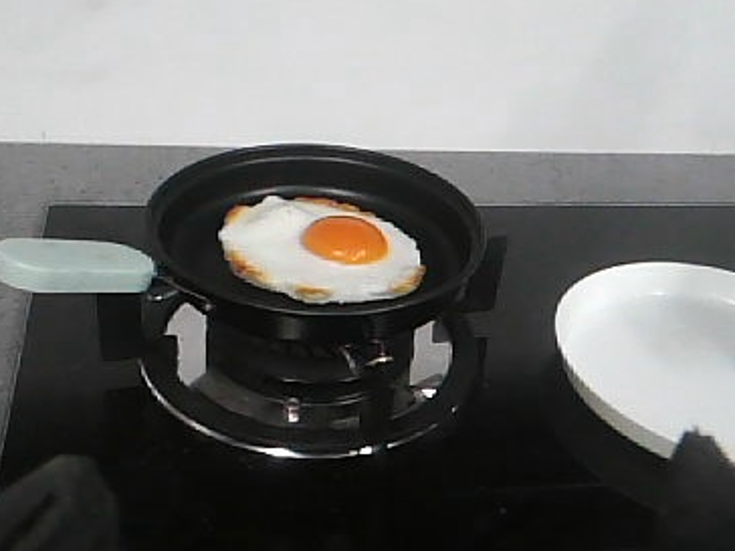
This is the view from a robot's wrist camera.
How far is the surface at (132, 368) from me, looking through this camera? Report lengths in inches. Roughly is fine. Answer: 20 inches
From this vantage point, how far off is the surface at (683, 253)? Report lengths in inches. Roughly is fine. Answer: 26 inches
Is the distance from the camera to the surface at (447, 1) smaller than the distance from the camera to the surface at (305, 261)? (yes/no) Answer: No
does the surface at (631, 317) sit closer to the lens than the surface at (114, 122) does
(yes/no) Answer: Yes
